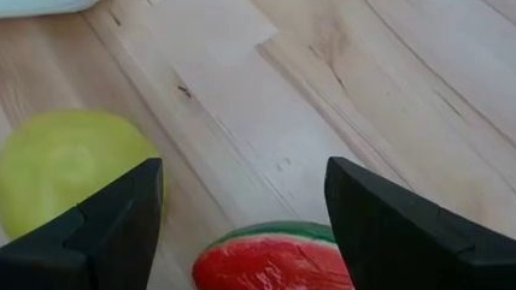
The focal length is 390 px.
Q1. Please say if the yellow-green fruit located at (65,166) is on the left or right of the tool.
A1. left

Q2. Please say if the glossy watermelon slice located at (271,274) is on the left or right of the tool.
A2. right

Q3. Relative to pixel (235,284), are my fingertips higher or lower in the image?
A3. higher

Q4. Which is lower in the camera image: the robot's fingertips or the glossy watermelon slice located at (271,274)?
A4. the glossy watermelon slice located at (271,274)

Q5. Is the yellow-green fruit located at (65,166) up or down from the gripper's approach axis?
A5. down

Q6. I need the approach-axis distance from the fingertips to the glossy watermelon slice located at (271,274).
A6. approximately 3.9 cm

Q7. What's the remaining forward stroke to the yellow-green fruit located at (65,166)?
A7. approximately 4.3 cm

